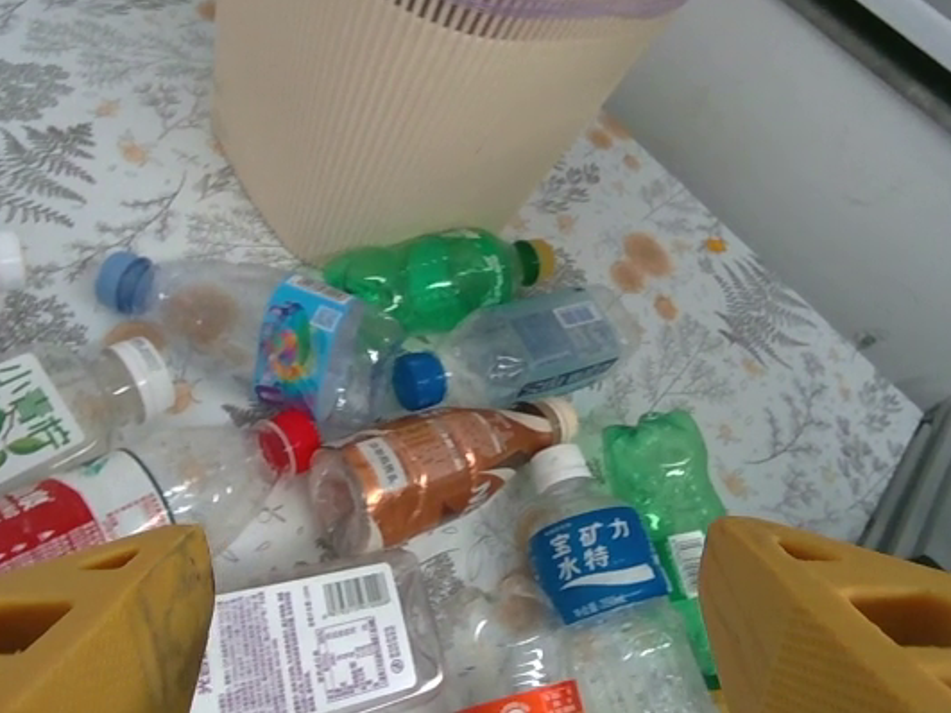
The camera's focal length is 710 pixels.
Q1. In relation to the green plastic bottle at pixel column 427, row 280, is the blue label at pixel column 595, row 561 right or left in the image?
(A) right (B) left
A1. A

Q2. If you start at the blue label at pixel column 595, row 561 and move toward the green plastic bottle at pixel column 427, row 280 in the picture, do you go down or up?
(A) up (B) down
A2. A

